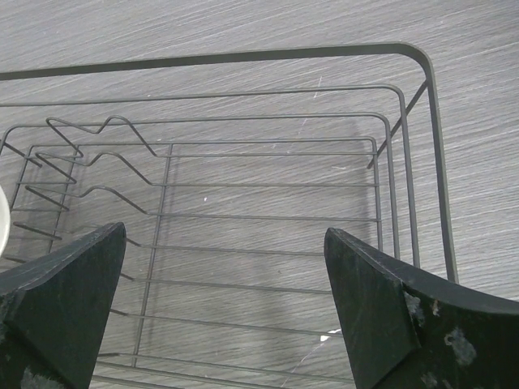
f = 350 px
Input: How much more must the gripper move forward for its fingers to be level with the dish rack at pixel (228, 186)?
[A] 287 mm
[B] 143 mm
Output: B
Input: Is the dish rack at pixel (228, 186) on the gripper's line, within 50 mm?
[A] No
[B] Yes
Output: A
